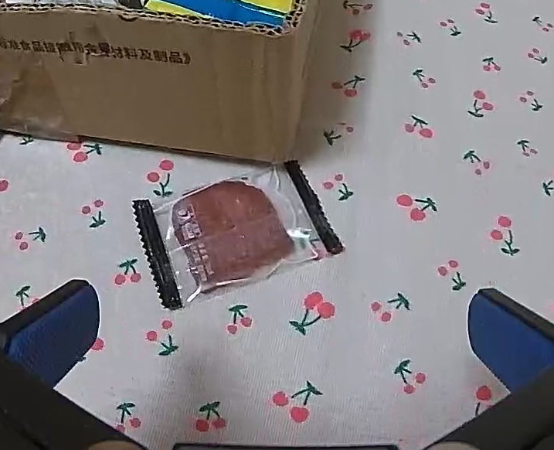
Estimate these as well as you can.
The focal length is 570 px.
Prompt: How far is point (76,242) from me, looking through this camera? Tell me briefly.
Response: It's roughly 22.8 cm from the lens.

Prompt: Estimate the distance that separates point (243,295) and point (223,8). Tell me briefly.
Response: It comes to 12.1 cm.

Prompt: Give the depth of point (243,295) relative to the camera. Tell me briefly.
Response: Point (243,295) sits about 21.8 cm away.

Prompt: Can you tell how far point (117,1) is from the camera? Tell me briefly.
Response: I'd estimate 25.4 cm.

